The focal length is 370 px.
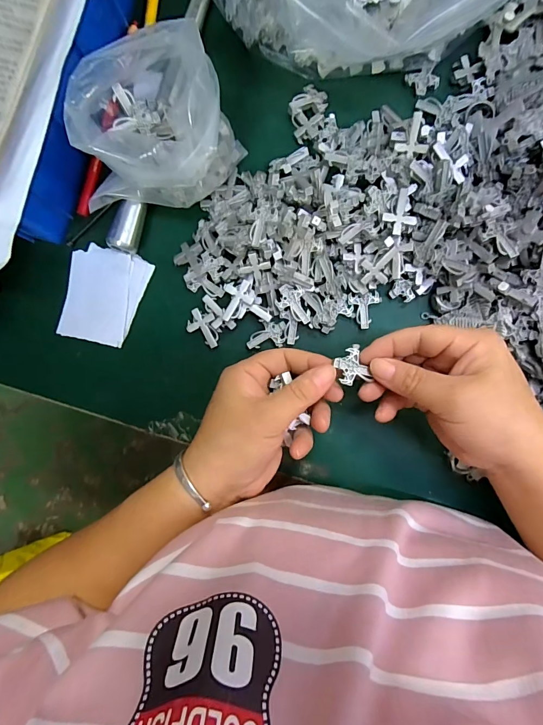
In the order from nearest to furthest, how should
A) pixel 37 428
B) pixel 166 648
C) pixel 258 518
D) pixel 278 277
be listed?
pixel 166 648
pixel 258 518
pixel 278 277
pixel 37 428

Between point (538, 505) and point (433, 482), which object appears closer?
point (538, 505)

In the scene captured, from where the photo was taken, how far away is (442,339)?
232 millimetres

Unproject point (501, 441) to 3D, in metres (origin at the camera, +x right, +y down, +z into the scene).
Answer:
(0.129, 0.044, 0.208)

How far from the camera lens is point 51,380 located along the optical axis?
332 millimetres

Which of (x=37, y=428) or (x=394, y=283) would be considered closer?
(x=394, y=283)

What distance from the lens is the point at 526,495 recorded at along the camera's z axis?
226mm

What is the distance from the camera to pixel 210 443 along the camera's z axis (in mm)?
230

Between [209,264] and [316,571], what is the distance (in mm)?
226

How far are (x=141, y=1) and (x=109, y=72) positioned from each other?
0.126 meters

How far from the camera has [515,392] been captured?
210 millimetres

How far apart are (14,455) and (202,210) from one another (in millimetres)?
1108

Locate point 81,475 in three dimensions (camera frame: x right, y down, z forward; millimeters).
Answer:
(-532, 317, 1039)

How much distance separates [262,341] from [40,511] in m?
1.126

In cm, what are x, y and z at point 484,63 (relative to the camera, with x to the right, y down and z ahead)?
(16.8, -23.5, 29.2)

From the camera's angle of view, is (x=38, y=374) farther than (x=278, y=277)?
Yes

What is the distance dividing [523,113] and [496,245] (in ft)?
0.337

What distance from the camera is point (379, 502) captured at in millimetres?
252

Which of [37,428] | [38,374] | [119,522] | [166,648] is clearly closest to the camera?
[166,648]

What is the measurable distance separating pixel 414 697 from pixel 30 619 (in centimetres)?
18.9

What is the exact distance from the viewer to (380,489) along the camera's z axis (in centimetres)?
30.6

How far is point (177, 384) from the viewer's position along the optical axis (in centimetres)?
31.1

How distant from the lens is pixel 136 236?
29.7 cm
